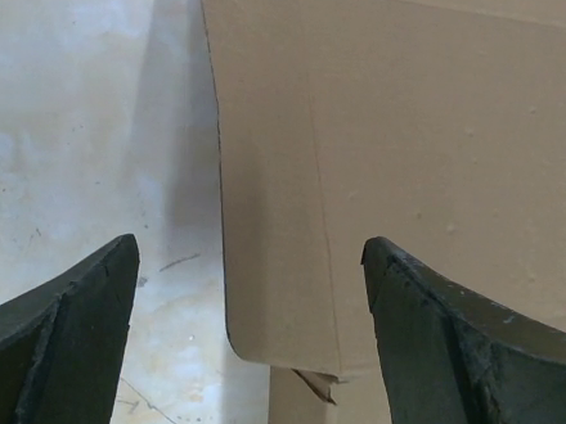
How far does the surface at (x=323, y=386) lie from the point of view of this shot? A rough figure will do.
20 cm
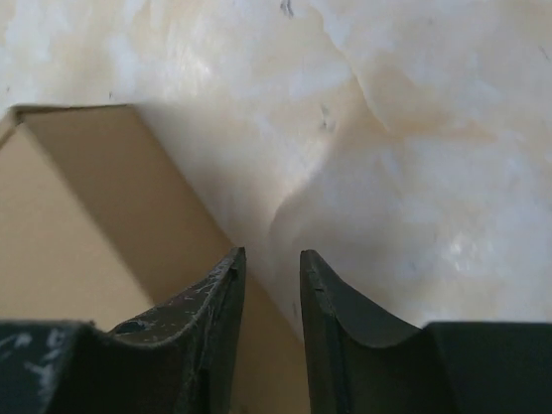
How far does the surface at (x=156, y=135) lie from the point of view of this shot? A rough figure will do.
17 cm
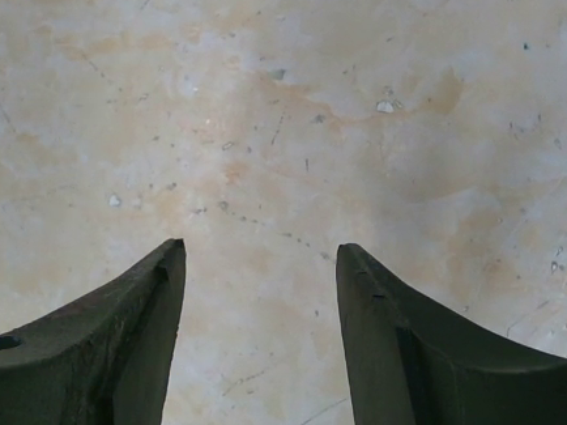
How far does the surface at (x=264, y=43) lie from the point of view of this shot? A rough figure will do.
26 cm
